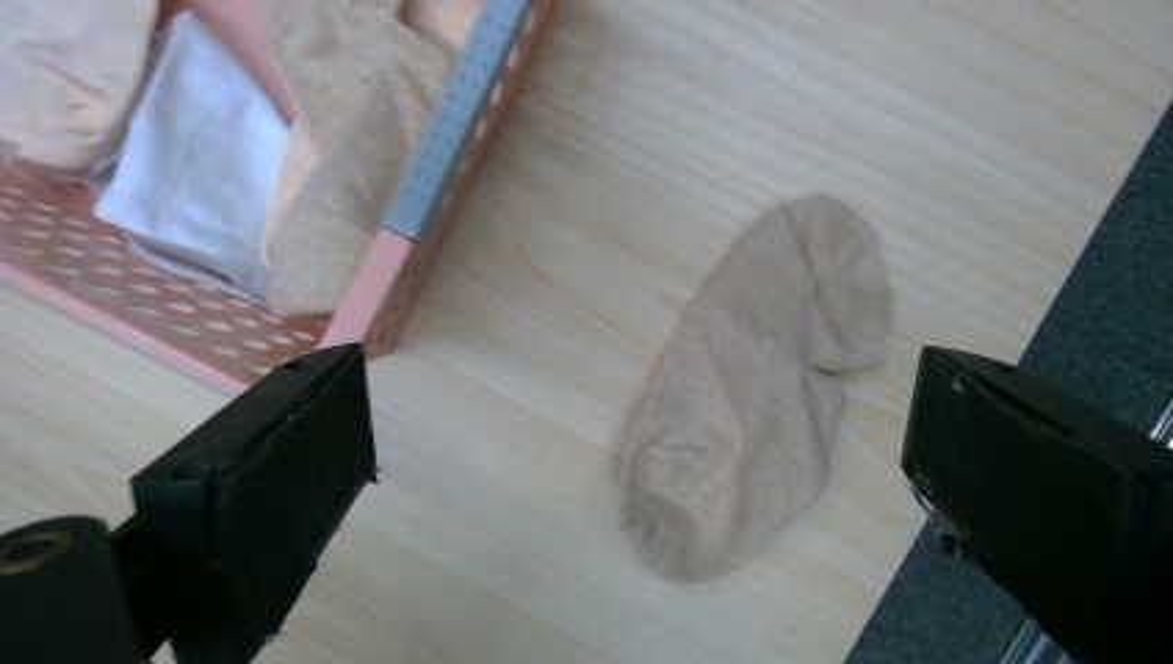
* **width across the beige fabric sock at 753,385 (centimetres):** 8
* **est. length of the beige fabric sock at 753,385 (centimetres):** 18
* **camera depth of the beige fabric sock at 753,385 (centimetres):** 26
